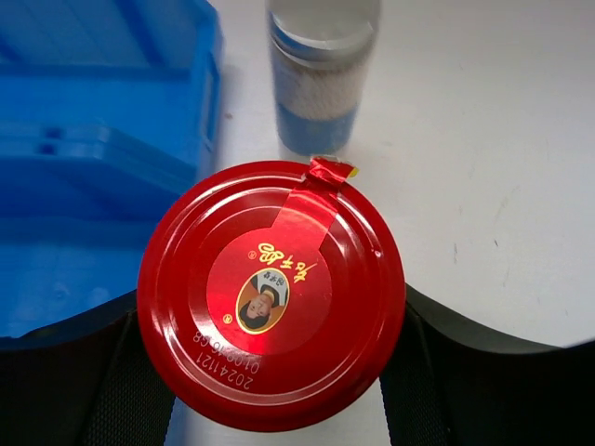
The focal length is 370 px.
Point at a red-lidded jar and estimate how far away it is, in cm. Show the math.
Location: (271, 282)
Endpoints: (140, 328), (400, 263)
Span in pixels = √((400 - 140)² + (328 - 263)²) = 268 px
Actual span ≈ 6.4 cm
Depth = focal length · actual span / span in pixels = 370 · 6.4 / 268 = 8.8 cm
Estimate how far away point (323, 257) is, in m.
0.086
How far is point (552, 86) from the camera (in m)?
0.341
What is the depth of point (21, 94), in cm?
33.2
